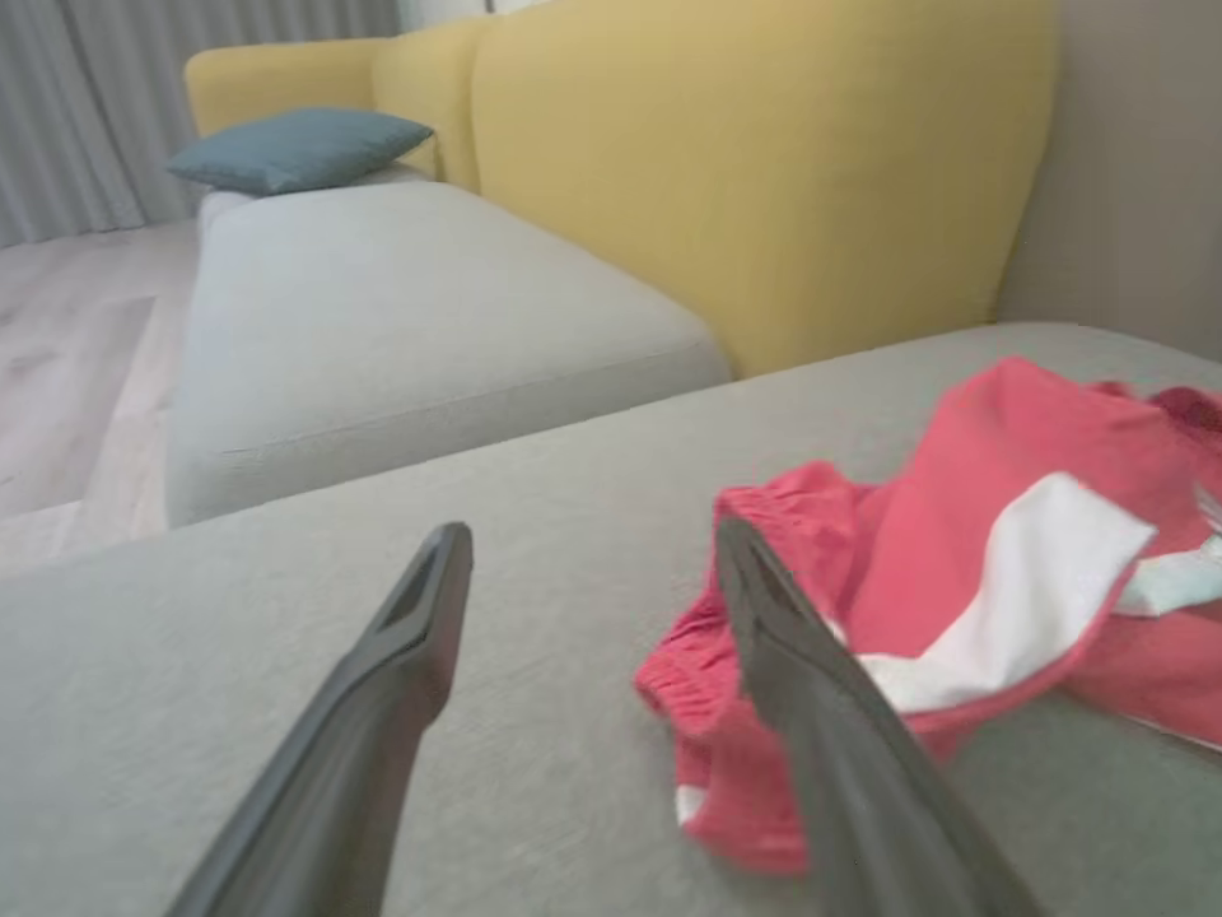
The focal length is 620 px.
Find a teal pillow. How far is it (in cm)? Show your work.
Position in the image: (303, 150)
Endpoints: (168, 168), (432, 132)
Span in the image = √((432 - 168)² + (168 - 132)²) = 266 px
True span ≈ 64.0 cm
Depth = focal length · true span / span in the image = 620 · 64.0 / 266 = 149.2 cm
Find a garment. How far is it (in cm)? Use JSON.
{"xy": [1004, 577], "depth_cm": 16.4}
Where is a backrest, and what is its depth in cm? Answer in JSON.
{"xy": [778, 150], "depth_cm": 58.6}
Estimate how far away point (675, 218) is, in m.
0.759
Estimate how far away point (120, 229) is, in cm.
285.9
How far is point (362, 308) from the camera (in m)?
0.654
